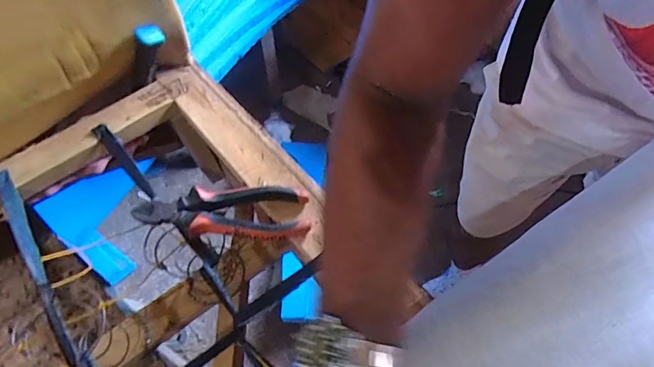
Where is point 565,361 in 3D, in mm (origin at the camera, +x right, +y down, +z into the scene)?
(169, 126, 309)

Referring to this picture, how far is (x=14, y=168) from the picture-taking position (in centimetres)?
49.4

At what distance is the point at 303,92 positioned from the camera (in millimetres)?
1457

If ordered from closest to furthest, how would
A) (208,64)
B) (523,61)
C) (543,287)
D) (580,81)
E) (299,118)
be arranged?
1. (543,287)
2. (523,61)
3. (580,81)
4. (208,64)
5. (299,118)

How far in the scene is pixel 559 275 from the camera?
342 millimetres

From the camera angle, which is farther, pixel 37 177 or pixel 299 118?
pixel 299 118

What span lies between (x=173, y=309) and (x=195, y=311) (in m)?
0.028

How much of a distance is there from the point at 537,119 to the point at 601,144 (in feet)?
0.273

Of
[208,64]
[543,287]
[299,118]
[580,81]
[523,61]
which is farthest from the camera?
[299,118]

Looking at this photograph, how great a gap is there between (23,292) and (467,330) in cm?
61.5

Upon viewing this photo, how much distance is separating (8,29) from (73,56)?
64mm

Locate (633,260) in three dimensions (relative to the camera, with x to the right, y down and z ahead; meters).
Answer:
(0.244, 0.061, 0.347)

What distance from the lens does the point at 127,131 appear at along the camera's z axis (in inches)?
21.15

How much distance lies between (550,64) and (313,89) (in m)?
1.024

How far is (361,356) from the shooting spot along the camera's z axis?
26.3 cm

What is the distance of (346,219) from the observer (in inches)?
11.63

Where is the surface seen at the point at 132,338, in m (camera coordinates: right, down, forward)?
(-0.231, 0.184, 0.516)

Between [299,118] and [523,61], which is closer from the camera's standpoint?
[523,61]

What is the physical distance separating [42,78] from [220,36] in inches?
23.72

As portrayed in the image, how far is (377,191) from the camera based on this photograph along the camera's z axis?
296 mm

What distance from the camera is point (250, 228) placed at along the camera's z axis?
425 millimetres

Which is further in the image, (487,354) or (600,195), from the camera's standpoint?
(600,195)

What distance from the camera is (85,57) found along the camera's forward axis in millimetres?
490
